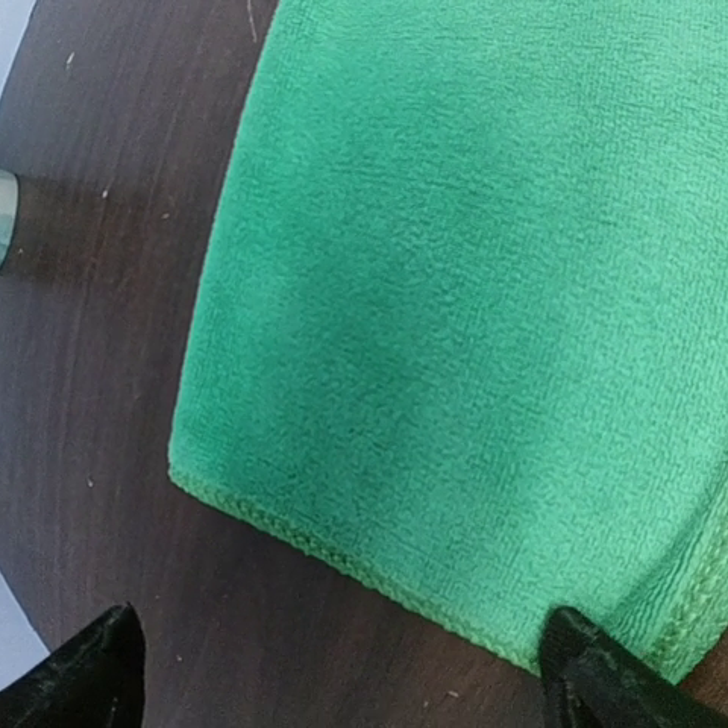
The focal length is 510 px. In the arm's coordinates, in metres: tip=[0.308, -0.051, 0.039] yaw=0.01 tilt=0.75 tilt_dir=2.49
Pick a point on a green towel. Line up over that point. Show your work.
Green towel: at (495, 372)
Going straight down, the gripper lands at: (405, 603)
Error right in the picture ≈ 0.021 m
Error up in the picture ≈ 0.055 m
Picture right, in the arm's axes = (cos(yaw), sin(yaw)) = (cos(0.01), sin(0.01)) = (1.000, 0.010)
Picture up, in the arm's axes = (-sin(yaw), cos(yaw)) = (-0.010, 1.000)
Move = error right × picture right + error up × picture up = 0.021 × (1.000, 0.010) + 0.055 × (-0.010, 1.000) = (0.020, 0.055) m
Goal = tip + move = (0.308, -0.051) + (0.020, 0.055) = (0.328, 0.004) m
Length of the move = √(0.020² + 0.055²) = 0.059 m
Lined up before the move (within 0.02 m)? 0.059 ≥ 0.02, so no
